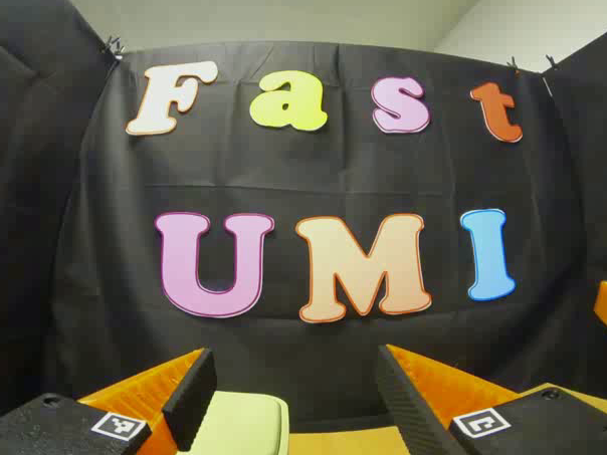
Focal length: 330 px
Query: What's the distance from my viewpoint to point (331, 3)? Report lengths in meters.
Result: Around 1.503 m
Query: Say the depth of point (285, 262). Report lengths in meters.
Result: Around 0.743 m
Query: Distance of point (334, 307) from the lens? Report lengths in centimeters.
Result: Around 72.9 cm
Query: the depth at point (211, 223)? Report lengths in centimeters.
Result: Around 75.1 cm
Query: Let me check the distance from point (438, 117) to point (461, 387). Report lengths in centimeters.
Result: Around 92.1 cm
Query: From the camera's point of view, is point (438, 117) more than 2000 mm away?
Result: No
